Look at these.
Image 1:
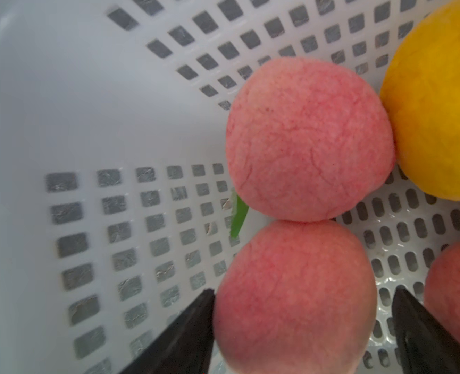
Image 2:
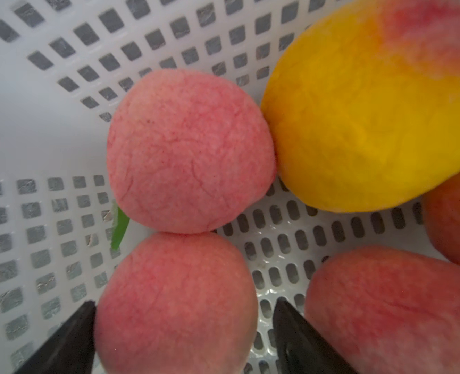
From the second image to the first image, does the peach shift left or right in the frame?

Right

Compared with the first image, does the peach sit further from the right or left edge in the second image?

Right

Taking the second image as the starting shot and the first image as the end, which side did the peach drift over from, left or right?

Left

